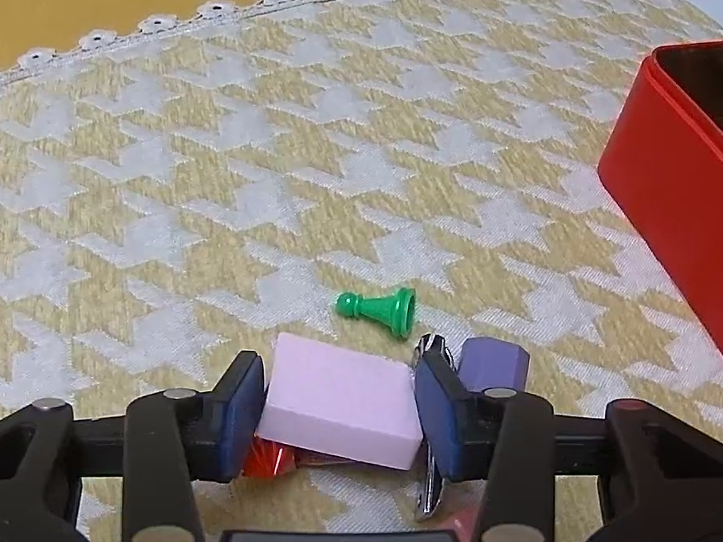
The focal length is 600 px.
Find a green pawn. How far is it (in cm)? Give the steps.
Pixel: (395, 312)
Endpoints: (339, 313), (414, 313)
Apparent size = 414 - 339 = 75 px
Real size ≈ 2.5 cm
Distance = focal length * real size / apparent size = 600 * 2.5 / 75 = 20.0 cm
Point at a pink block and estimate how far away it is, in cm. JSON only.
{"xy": [338, 402], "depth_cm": 14.0}
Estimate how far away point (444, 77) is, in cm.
28.7
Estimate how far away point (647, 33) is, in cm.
33.6
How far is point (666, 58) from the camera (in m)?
0.212
